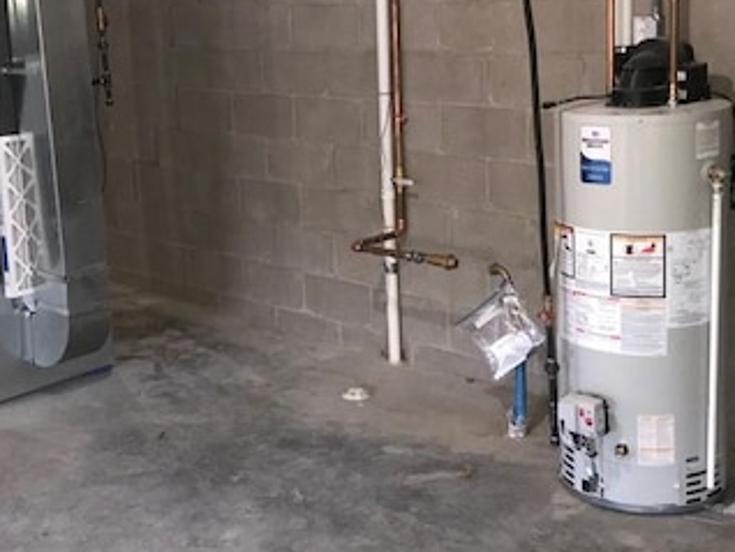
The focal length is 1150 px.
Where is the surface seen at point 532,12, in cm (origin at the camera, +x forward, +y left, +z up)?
(350, -50, 79)

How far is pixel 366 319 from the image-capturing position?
4.29 m

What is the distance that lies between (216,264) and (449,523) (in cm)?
208

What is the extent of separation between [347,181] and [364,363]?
0.66 metres

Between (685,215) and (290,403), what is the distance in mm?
1543

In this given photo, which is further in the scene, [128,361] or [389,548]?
[128,361]

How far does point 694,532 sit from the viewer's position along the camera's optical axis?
2945 millimetres

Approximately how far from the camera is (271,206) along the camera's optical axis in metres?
4.50

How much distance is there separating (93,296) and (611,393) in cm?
180

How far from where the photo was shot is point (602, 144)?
2.80 metres

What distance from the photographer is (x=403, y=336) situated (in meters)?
4.16

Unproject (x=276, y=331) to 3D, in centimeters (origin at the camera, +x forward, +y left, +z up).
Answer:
(460, 36, -22)

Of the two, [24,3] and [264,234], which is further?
[264,234]

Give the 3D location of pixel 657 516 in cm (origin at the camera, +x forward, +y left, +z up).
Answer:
(302, -72, -59)

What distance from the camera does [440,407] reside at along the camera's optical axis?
377 cm

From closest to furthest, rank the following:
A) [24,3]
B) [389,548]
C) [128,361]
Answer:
1. [389,548]
2. [24,3]
3. [128,361]

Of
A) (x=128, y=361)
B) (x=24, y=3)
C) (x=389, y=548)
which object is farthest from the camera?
(x=128, y=361)

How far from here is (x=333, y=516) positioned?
306 centimetres

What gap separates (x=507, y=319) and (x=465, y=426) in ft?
1.21

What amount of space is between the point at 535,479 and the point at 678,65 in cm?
116

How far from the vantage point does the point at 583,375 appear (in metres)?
3.00

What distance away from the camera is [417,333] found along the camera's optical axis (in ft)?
13.5
